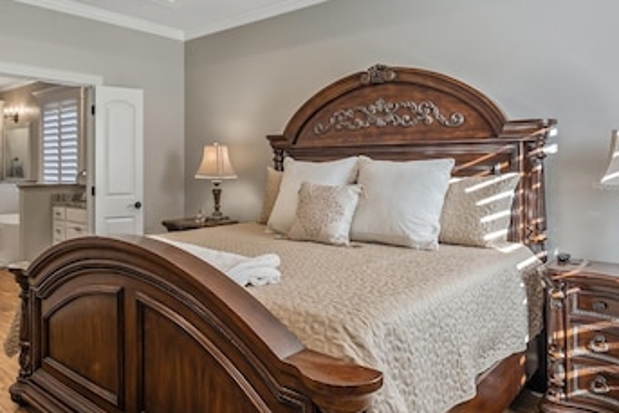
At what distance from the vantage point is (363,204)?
3.07 metres

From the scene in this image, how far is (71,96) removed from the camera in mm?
6466

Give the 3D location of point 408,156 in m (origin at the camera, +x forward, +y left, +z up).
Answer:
(3.46, -0.63, 0.35)

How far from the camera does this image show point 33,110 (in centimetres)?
709

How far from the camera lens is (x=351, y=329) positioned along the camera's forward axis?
61.3 inches

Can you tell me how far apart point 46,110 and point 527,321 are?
675cm

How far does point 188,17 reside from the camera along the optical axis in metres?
4.57

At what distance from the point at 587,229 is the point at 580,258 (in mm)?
168

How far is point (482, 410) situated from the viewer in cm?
241

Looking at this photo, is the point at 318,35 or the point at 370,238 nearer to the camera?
the point at 370,238

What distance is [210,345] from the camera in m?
1.69

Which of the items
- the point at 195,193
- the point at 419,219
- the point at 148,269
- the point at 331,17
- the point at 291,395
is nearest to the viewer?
the point at 291,395

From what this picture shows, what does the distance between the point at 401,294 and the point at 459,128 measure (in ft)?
5.76

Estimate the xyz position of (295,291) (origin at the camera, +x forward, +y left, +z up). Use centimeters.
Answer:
(187, 7, -30)

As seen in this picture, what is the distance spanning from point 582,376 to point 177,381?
1.96m

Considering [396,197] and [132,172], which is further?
[132,172]

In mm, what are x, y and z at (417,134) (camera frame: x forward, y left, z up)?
(3452, -692, 494)

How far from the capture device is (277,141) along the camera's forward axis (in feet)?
13.6

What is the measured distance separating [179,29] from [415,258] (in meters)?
3.69

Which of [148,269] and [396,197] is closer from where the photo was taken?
[148,269]

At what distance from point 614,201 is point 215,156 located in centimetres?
289

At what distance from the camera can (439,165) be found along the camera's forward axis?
123 inches

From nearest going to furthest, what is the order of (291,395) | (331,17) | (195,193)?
(291,395) → (331,17) → (195,193)
